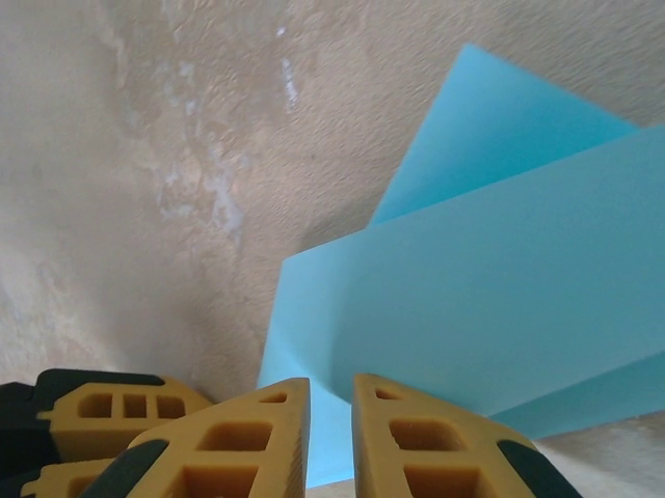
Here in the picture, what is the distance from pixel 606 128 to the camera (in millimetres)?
64

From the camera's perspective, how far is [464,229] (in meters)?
0.07

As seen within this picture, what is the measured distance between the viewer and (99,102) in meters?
0.15

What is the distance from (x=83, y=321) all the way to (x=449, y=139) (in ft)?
0.66

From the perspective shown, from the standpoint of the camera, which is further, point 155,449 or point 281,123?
point 281,123

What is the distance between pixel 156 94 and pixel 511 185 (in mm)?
112

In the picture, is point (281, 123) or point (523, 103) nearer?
point (523, 103)

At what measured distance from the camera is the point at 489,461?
5.8 cm

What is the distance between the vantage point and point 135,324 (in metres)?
0.17

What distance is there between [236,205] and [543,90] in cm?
8.3

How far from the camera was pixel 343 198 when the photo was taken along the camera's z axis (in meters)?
0.10

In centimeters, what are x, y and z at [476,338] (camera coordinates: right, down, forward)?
(2.5, 1.6, 6.9)

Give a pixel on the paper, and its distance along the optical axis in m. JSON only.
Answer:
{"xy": [488, 301], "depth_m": 0.066}

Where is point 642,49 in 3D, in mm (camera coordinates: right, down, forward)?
(48, -30, 62)

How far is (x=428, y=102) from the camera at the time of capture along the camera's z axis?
0.268 ft

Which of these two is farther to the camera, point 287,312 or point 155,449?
point 287,312

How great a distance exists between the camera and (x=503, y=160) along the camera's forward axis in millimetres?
71

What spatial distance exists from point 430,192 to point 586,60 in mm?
33
